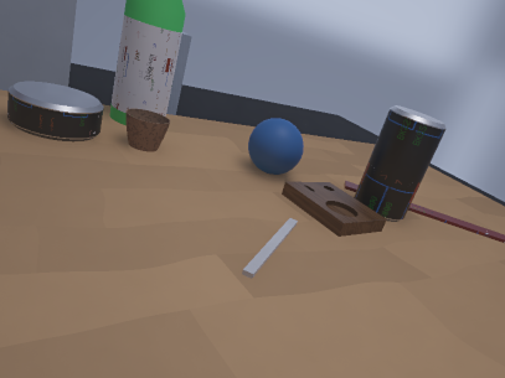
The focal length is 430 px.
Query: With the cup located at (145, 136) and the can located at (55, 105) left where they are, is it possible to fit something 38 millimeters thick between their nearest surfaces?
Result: no
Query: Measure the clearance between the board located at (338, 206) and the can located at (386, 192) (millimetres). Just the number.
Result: 16
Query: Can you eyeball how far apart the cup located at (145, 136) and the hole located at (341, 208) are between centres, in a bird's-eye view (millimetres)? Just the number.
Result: 229
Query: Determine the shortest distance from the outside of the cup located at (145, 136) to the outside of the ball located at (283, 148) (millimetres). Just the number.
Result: 92
